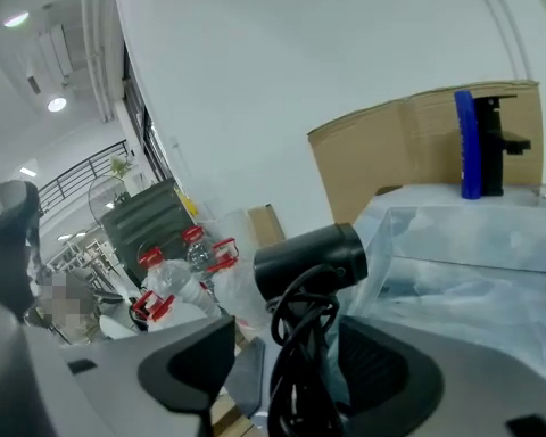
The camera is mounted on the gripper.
Q: need distance the spot at pixel <261, 351> to the spot at pixel <179, 141>
A: 159 centimetres B: 1239 centimetres C: 625 centimetres D: 315 centimetres
A: A
Q: how far between the spot at pixel <412, 130> and the spot at pixel <205, 113>
A: 96 centimetres B: 153 centimetres C: 243 centimetres D: 386 centimetres
A: A
Q: At what distance from the camera does the spot at pixel <371, 263> appear?
A: 24 centimetres B: 11 centimetres
A: A
Q: Distance between the spot at pixel <371, 263> and the spot at pixel <224, 93> please
A: 771 centimetres B: 179 centimetres C: 87 centimetres D: 372 centimetres
A: C
